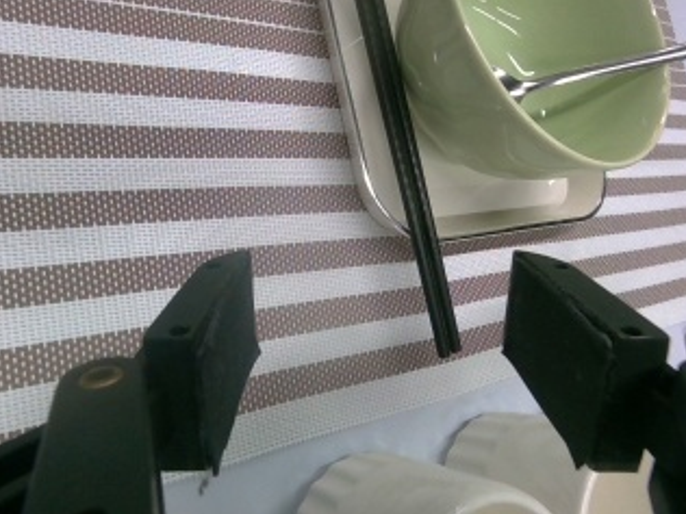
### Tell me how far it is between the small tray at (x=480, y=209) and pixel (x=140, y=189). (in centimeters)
15.0 centimeters

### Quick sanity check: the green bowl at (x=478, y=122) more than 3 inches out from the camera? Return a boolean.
True

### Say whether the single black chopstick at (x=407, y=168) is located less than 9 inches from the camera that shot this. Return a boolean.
True

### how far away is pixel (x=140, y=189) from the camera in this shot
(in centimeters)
15.6 centimeters

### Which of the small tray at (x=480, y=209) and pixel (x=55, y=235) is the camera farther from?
The small tray at (x=480, y=209)

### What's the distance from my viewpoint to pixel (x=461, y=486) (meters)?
0.121 meters

